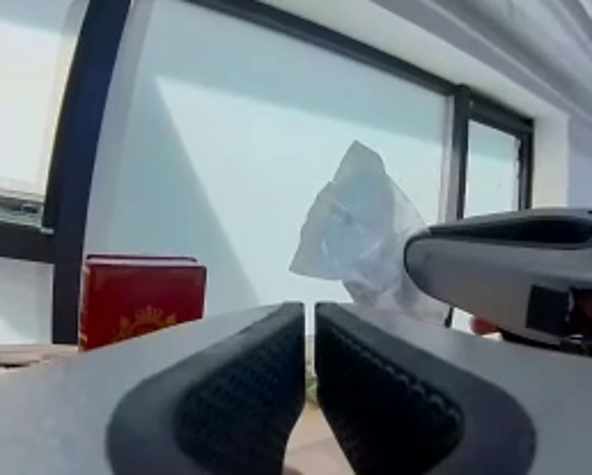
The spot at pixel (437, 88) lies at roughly 1522 mm from the camera.
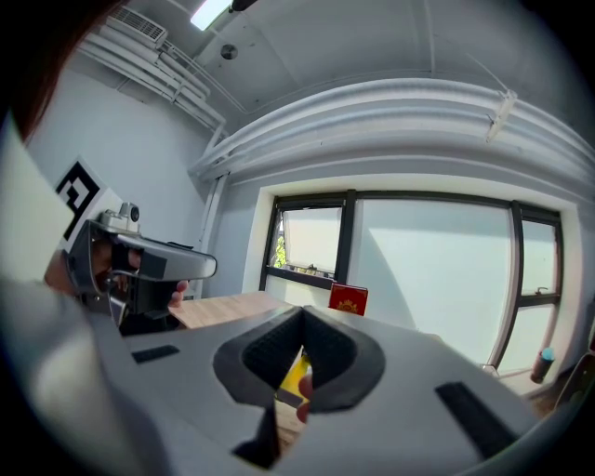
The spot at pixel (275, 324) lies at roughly 75 mm from the camera.
